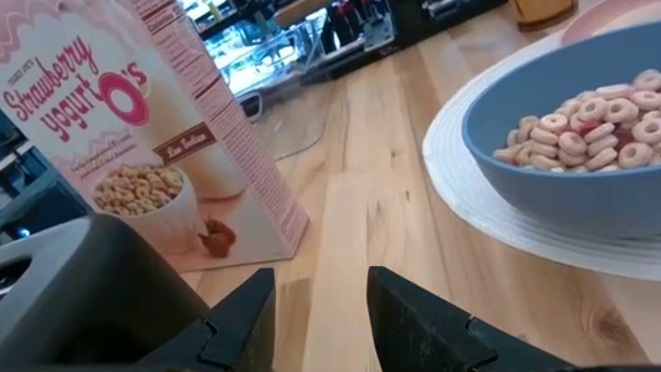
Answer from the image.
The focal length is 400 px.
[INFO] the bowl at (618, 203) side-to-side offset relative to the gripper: Right by 0.146 m.
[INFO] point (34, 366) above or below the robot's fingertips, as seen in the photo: Below.
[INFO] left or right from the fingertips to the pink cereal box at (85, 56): Left.
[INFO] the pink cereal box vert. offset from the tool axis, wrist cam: Up by 0.065 m.
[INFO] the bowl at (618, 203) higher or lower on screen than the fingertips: Higher.
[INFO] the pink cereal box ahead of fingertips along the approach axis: 0.218 m.
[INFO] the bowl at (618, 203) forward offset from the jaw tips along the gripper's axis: 0.081 m.
